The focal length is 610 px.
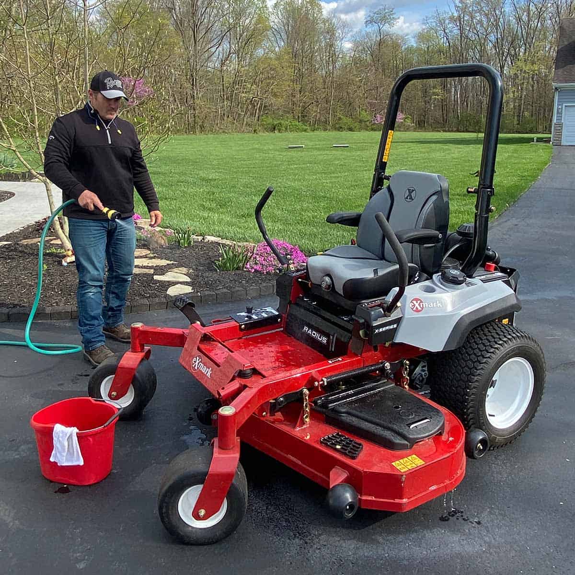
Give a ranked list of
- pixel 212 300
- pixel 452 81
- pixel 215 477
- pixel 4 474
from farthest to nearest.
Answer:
pixel 452 81 → pixel 212 300 → pixel 4 474 → pixel 215 477

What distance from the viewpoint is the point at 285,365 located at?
313 centimetres

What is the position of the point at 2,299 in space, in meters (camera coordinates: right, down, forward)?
(-2.51, 0.11, 5.40)

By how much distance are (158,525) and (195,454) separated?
40cm

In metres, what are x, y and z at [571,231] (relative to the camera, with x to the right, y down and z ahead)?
(4.16, -0.82, 8.99)

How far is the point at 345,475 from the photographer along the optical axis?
8.21 ft

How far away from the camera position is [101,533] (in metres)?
2.59

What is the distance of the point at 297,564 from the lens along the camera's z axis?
95.4 inches

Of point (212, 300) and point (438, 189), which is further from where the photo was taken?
point (212, 300)

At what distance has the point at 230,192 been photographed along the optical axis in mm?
12531

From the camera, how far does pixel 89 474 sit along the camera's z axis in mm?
2885

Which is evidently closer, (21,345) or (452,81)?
(21,345)

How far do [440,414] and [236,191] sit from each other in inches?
411

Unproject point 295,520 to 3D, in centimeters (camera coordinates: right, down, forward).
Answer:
(4, 102, 269)

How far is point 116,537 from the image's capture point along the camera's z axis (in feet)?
8.40

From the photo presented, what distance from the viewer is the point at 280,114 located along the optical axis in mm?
42219

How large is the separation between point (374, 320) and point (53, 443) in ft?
5.24

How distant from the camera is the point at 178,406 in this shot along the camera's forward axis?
147 inches

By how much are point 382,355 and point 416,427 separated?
548 mm

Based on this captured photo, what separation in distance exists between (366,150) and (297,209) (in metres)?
14.0

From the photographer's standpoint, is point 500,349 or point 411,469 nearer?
point 411,469

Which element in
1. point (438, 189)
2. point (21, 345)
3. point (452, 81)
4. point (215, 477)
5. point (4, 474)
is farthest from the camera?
point (452, 81)

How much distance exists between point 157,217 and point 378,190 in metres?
1.57
